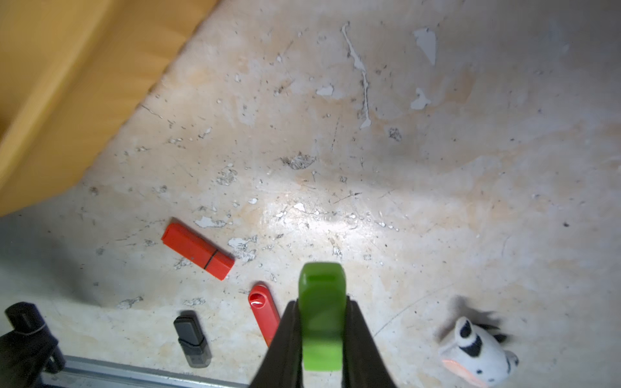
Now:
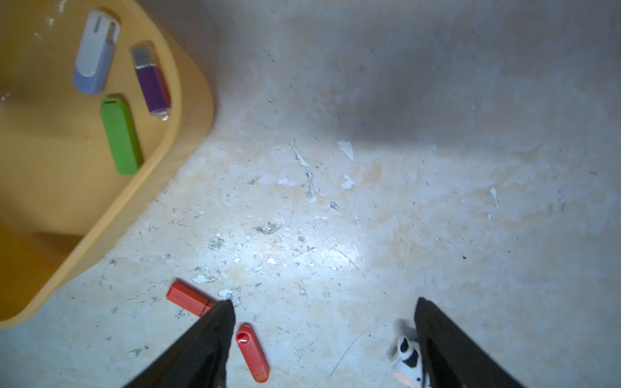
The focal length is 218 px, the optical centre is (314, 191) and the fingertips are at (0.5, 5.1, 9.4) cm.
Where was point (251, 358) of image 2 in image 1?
[266, 323]
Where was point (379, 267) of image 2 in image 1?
[444, 227]
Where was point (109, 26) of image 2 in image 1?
out of view
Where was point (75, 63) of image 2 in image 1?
out of view
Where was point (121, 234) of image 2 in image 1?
[98, 150]
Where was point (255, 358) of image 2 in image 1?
[271, 324]
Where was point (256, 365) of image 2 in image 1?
[270, 332]
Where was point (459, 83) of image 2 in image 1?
out of view
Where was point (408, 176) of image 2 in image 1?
[512, 97]
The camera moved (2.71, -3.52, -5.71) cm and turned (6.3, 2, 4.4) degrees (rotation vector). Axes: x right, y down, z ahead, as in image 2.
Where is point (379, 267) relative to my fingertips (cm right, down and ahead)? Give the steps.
Same point in image 1: (444, 227)
Lens distortion: small
Corrected for the turn = (444, 227) rotated by (-6.3, -2, -4.4) degrees = (440, 241)
Shift in x = 440 - 379 = 61 px
Pixels from centre = 440 - 314 = 126 px
Depth = (focal length * move right - pixels from centre * move ahead) / shift = (218 * 2.71 - 126 * (-5.71)) / 61 = (590.78 - (-719.46)) / 61 = 1310.24 / 61 = 21.5 cm
Right of the camera ~ 6.4 cm
Down from the camera ~ 7.0 cm
From the fingertips = (right, down, depth) - fingertips = (6.4, 7.0, 21.5) - (0.5, 5.1, 9.4) = (5.9, 1.9, 12.1) cm
Between the fingers? no
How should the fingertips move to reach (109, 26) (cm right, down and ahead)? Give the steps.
Same point in image 1: out of view, so can't triangulate
Depth by eye ~ 16.8 cm
Right of the camera ~ -16.0 cm
Down from the camera ~ -11.9 cm
From the fingertips = (right, down, depth) - fingertips = (-16.0, -11.9, 16.8) - (0.5, 5.1, 9.4) = (-16.5, -17.0, 7.4) cm
Between the fingers? no
